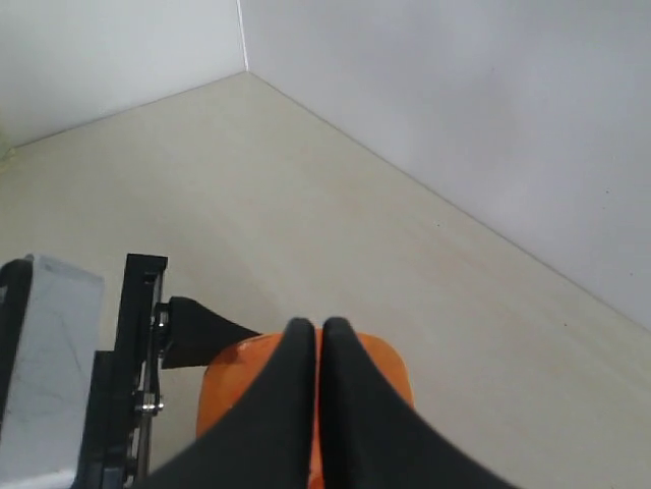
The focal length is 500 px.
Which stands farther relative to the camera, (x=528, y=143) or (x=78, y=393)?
(x=528, y=143)

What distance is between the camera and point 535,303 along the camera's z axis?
1.565 ft

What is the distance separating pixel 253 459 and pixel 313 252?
47.0 cm

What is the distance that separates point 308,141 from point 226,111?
155 millimetres

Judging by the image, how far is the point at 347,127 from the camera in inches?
27.14

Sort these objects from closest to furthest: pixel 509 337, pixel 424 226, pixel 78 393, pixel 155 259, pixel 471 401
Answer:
pixel 78 393 → pixel 155 259 → pixel 471 401 → pixel 509 337 → pixel 424 226

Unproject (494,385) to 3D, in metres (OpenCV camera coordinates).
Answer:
(0.140, 0.132, 0.415)

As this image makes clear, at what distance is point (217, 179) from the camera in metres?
0.636

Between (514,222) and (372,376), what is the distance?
472 millimetres

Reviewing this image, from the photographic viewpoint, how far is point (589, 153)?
0.420 meters

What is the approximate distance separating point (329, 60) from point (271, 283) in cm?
31.2

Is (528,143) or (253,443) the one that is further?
(528,143)

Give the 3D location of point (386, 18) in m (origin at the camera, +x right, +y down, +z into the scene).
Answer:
(0.065, -0.216, 0.531)

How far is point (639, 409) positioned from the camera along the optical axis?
0.399 meters

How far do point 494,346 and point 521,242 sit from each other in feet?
0.440

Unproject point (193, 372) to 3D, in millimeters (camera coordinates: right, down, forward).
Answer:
(-111, 125, 429)

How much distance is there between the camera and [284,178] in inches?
24.92

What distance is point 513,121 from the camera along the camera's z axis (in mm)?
465

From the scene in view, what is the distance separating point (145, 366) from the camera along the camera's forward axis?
0.959 ft

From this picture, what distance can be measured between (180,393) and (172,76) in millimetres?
508

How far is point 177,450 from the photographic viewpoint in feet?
1.250

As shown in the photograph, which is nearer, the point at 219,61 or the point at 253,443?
the point at 253,443

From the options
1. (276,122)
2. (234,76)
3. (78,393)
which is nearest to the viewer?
(78,393)
